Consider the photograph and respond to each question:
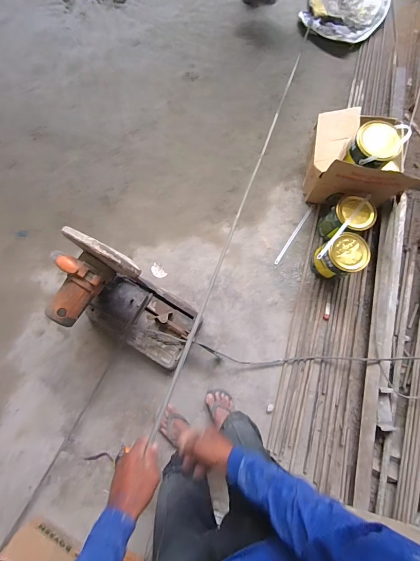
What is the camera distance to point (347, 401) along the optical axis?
1.35 m

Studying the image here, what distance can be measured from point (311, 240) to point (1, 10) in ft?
7.12

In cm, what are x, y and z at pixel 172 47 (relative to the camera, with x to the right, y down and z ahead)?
(-21.2, -132.2, 163.2)

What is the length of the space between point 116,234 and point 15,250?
18.86 inches

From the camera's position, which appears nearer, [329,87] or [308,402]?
[308,402]

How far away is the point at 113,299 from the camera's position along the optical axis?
1319 mm

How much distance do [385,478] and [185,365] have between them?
0.92m

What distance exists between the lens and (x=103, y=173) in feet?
4.75

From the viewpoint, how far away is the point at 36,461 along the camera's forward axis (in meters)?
1.29

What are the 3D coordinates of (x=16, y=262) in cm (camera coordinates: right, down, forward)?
(-91.0, -8.7, 138.9)

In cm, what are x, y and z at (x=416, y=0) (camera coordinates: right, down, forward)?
(126.1, -171.5, 180.3)

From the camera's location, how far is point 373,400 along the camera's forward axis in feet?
4.27

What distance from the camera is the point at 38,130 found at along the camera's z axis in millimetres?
1489

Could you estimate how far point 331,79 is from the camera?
65.47 inches

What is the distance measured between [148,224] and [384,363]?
3.969 feet

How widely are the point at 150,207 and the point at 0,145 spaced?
2.756ft

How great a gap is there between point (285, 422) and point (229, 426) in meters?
0.63

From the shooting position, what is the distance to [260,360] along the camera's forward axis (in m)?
1.39

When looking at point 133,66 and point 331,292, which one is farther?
point 133,66

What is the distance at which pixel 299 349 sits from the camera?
138.5 centimetres
